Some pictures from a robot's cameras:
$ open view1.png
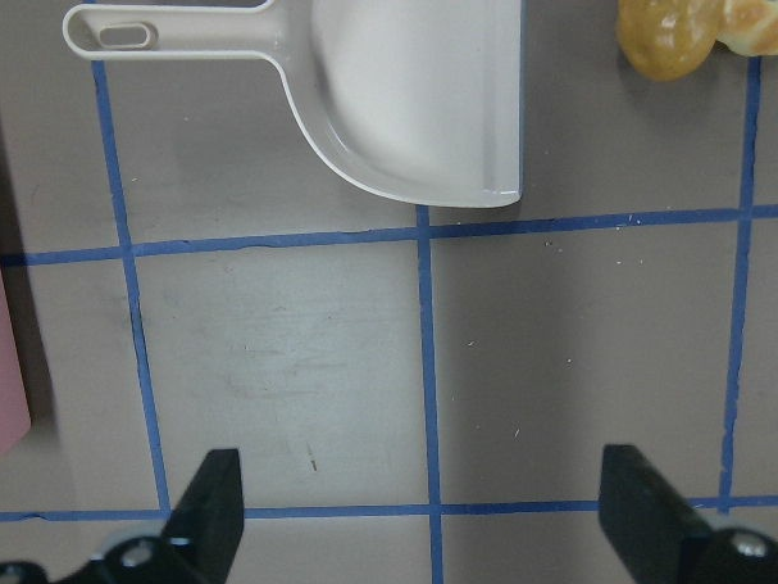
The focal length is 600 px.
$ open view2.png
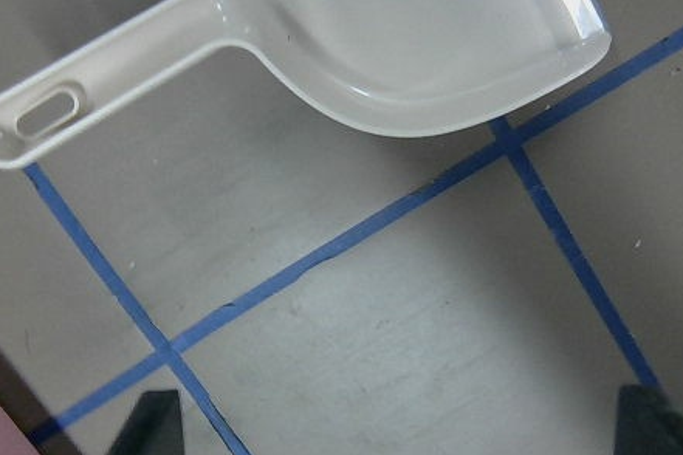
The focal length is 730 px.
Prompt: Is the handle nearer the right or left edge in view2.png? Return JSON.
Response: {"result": "left"}

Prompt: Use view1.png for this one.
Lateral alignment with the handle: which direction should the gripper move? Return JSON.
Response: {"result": "left"}

